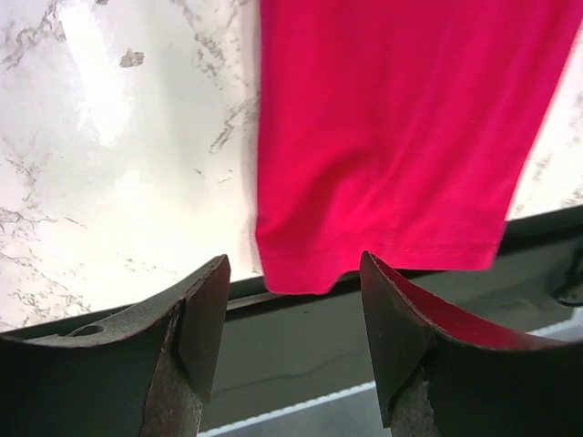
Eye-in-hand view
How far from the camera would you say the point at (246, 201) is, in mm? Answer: The depth is 212 millimetres.
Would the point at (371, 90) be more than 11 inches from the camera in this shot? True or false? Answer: False
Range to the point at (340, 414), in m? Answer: Close to 0.351 metres.
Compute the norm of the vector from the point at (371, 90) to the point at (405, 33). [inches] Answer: Around 1.3 inches, point to point.
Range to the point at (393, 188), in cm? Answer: Roughly 22.6 centimetres.
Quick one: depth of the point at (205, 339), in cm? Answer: Close to 11.1 centimetres.
